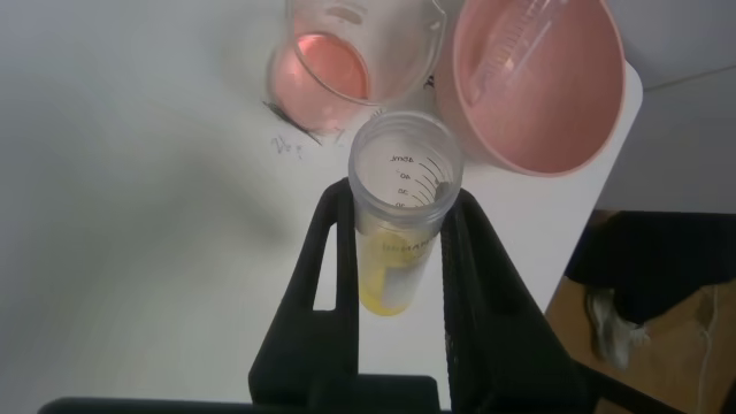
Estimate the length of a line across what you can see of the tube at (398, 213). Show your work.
Real size ≈ 2.7 cm
Edges: (354, 213), (446, 213)
Apparent size = 446 − 354 = 92 px
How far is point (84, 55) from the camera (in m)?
0.230
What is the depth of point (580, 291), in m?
1.237
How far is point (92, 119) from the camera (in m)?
0.233
